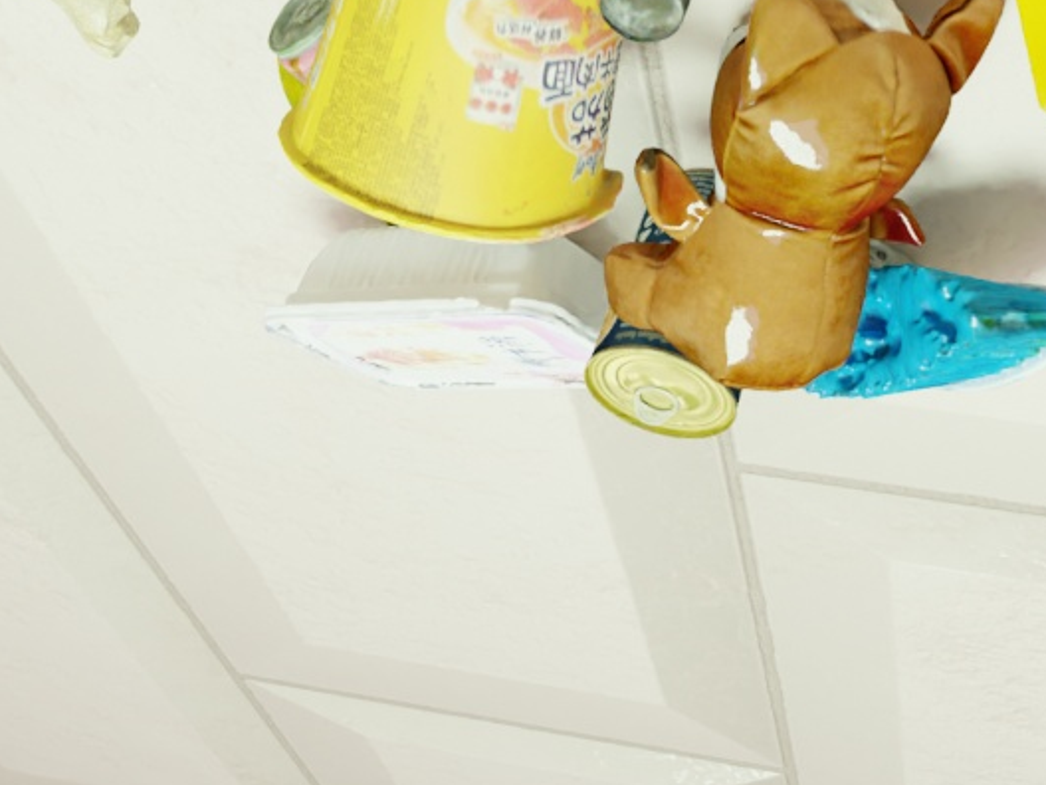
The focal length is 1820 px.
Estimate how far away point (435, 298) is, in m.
0.926
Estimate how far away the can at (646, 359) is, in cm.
88.7
